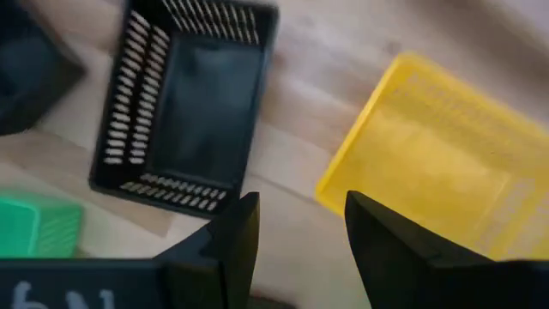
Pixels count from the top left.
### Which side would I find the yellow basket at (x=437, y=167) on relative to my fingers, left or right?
right

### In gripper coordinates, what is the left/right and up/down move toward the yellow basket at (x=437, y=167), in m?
right 0.125 m, down 0.035 m

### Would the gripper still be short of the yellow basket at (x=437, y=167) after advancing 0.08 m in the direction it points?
yes

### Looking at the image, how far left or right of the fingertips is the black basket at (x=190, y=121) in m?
left 0.088 m

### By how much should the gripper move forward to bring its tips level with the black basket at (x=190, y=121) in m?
0.145 m

